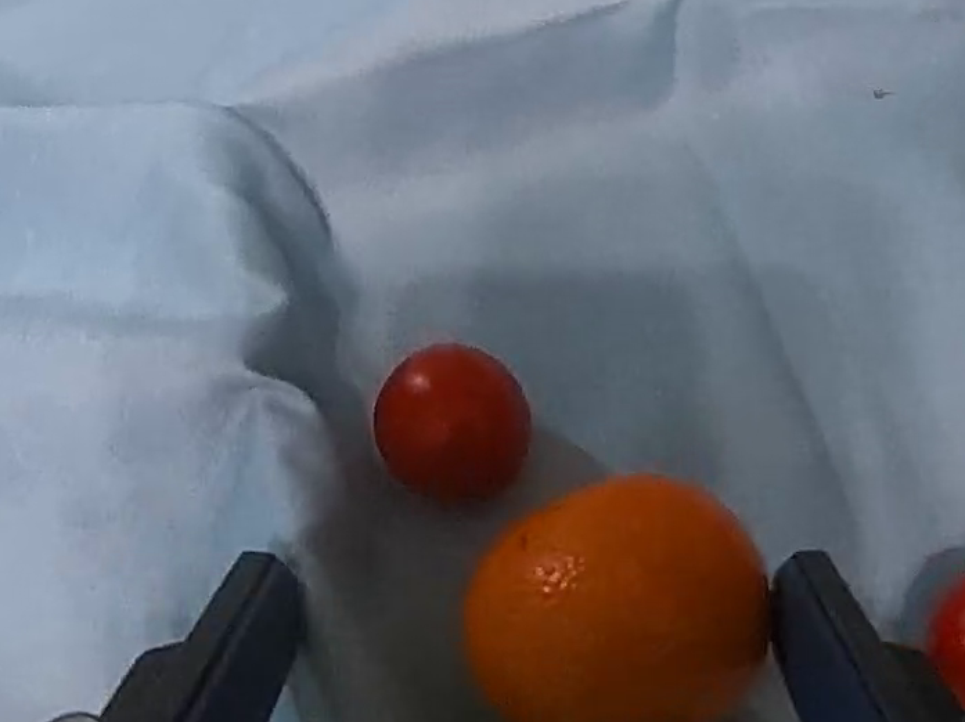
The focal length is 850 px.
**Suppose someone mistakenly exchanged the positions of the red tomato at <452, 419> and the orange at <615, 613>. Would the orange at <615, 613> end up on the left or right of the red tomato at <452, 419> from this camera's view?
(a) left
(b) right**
a

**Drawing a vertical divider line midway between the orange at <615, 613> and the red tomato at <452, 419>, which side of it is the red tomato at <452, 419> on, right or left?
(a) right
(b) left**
b

